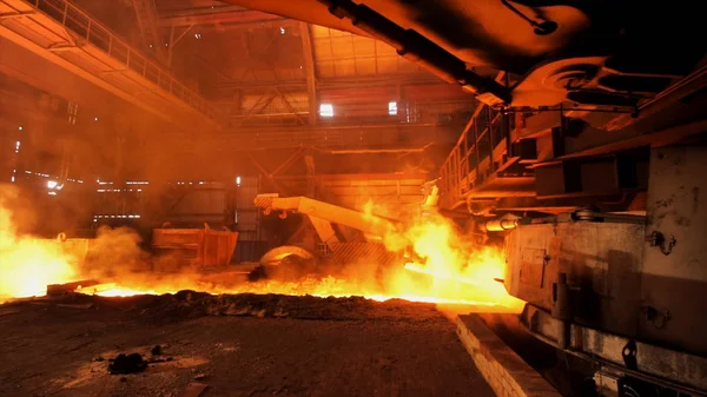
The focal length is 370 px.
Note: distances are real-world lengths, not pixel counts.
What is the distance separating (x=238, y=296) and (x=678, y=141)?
7044 mm

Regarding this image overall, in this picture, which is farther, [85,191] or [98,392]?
[85,191]

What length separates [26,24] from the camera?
9180mm

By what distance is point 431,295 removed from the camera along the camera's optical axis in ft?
33.3

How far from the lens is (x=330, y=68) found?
1836cm

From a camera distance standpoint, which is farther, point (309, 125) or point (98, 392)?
point (309, 125)

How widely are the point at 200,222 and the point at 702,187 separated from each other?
59.9 feet

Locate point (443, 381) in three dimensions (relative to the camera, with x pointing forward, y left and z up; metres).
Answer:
(3.69, -0.91, -1.84)

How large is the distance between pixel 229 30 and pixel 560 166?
1626cm

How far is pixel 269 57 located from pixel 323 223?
11135mm

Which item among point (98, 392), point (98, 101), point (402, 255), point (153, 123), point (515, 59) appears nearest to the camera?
point (515, 59)

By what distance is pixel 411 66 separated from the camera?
59.4 ft

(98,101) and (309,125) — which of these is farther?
(309,125)

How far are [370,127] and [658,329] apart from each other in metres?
13.9

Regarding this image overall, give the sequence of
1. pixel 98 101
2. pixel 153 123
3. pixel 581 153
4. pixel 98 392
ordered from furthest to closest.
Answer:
1. pixel 153 123
2. pixel 98 101
3. pixel 581 153
4. pixel 98 392

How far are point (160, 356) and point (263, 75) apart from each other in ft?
58.3

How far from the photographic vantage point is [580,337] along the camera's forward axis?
2.98 metres

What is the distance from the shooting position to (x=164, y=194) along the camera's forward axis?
17.2m

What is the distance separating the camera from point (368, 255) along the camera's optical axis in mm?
11664

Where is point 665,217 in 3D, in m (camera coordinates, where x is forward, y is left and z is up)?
(2.72, -2.32, -0.14)

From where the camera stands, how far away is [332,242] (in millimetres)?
12266

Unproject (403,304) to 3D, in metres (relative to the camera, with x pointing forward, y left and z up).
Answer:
(6.97, -0.95, -2.02)

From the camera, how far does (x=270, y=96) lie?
19656 mm
